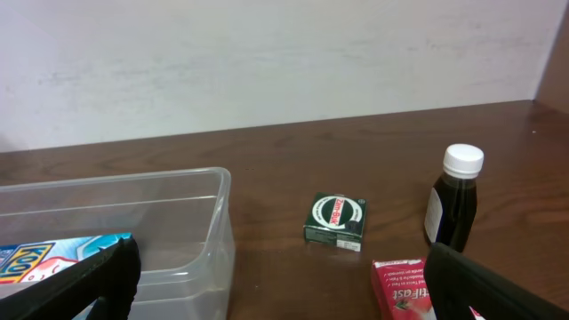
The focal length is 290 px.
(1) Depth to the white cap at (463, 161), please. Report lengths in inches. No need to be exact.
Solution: Approx. 10 inches.
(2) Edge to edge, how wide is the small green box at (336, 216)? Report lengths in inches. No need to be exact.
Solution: Approx. 2 inches.
